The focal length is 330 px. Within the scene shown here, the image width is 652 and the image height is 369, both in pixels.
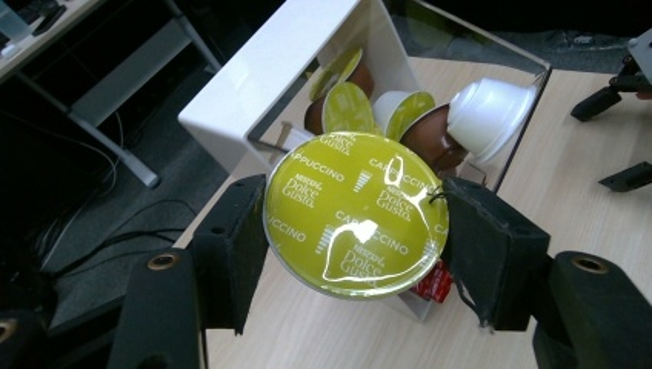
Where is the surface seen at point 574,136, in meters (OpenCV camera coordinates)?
(0.283, -0.054, 0.374)

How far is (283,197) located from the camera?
0.099 metres

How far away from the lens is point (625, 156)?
0.341m

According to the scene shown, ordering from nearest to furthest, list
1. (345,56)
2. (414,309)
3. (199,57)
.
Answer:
(345,56) < (414,309) < (199,57)

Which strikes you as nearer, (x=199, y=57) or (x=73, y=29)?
(x=73, y=29)

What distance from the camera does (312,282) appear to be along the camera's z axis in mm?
92

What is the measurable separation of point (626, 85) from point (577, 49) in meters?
1.123

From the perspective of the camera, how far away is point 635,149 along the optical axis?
1.120ft

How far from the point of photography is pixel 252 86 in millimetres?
189

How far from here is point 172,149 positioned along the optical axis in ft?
5.685

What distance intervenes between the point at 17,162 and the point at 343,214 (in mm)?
1762

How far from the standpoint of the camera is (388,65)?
0.253m

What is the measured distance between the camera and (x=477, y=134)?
191mm

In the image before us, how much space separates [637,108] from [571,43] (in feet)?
3.621

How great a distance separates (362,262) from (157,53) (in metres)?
2.053

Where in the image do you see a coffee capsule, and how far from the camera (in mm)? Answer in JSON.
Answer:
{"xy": [354, 212], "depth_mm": 97}

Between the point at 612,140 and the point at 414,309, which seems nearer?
the point at 414,309

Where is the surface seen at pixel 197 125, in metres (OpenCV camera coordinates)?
(-0.073, -0.034, 0.191)
